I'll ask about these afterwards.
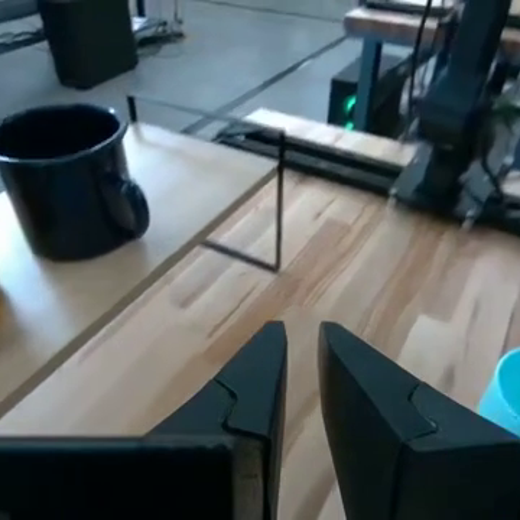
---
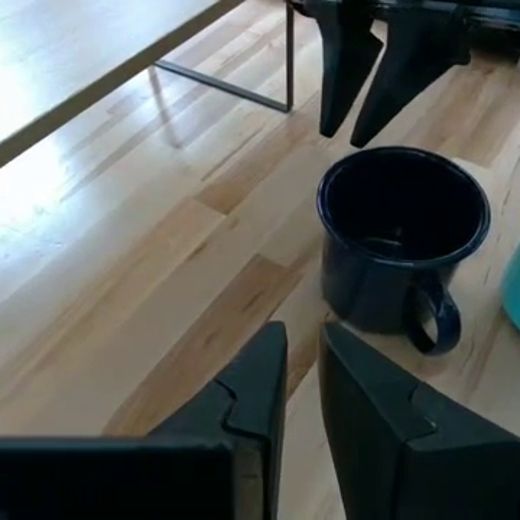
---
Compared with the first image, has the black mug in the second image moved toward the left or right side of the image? Right
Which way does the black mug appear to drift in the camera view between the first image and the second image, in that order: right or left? Right
